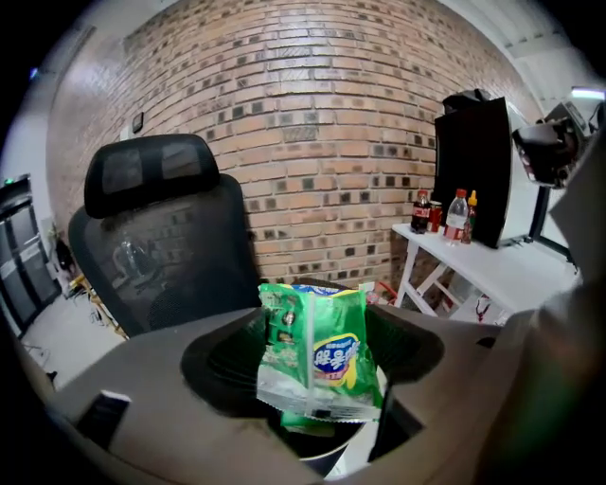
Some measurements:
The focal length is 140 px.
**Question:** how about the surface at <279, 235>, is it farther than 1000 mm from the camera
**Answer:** nope

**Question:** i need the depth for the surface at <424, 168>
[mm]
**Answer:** about 468 mm

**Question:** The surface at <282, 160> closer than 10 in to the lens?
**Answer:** nope

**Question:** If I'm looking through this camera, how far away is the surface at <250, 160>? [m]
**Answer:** about 0.431 m

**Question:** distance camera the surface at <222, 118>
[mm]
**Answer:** about 362 mm

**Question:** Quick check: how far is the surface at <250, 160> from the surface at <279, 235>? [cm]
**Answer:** about 29.1 cm

